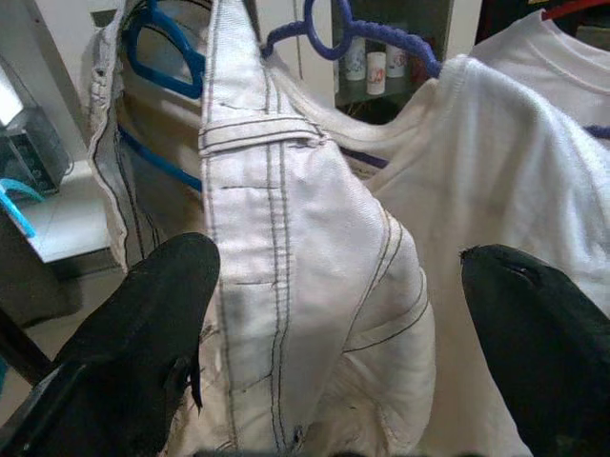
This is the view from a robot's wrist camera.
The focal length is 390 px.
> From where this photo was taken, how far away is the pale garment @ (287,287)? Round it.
Along the camera's viewing axis, the pale garment @ (287,287) is 17cm out.
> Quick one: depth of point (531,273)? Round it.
From where the picture was taken, point (531,273) is about 8cm away.
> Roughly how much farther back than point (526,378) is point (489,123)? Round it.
Compared with point (526,378), point (489,123) is farther from the lens by 11cm.
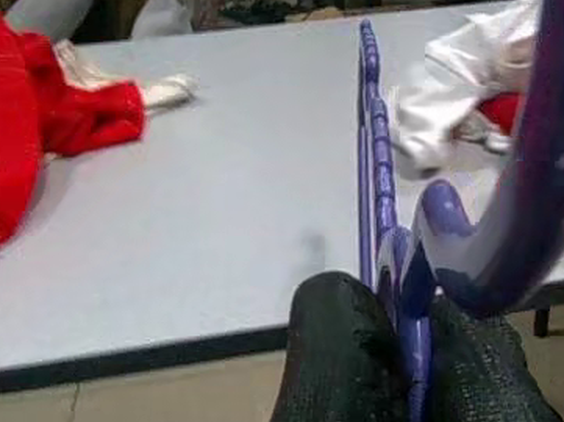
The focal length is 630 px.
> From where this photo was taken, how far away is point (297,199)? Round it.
Along the camera's viewing axis, point (297,199) is 41cm out.
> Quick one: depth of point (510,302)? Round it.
From where the picture was taken, point (510,302) is about 5cm away.
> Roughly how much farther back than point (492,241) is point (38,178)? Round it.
Compared with point (492,241), point (38,178) is farther from the lens by 44cm.
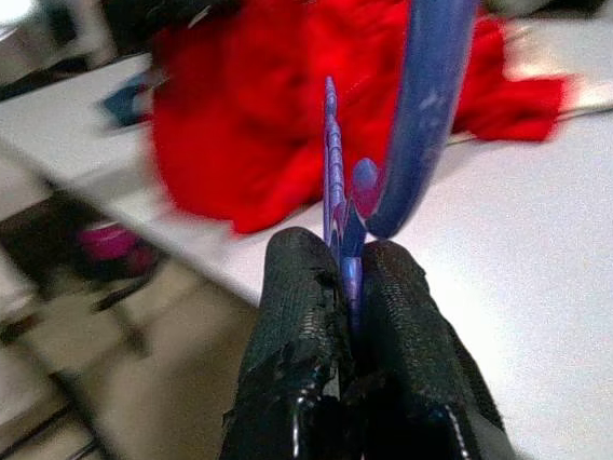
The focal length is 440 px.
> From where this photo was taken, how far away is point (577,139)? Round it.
Along the camera's viewing axis, point (577,139) is 38cm out.
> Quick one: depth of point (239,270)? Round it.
From where the picture was taken, point (239,270) is about 30cm away.
